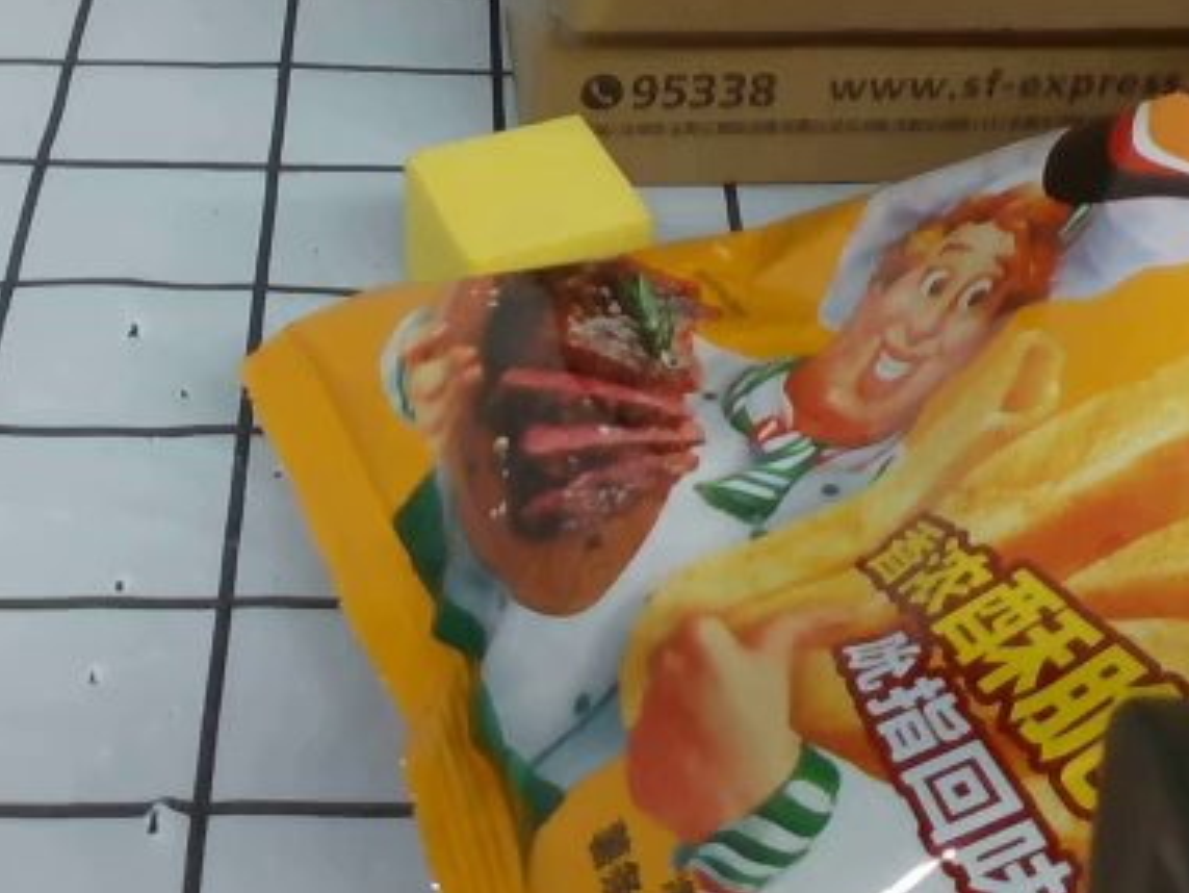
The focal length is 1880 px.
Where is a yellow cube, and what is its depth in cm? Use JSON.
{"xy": [522, 198], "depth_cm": 34.2}
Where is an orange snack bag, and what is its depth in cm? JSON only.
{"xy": [763, 557], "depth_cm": 23.8}
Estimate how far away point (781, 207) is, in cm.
40.4
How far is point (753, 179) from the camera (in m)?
0.408
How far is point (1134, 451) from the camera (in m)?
0.225
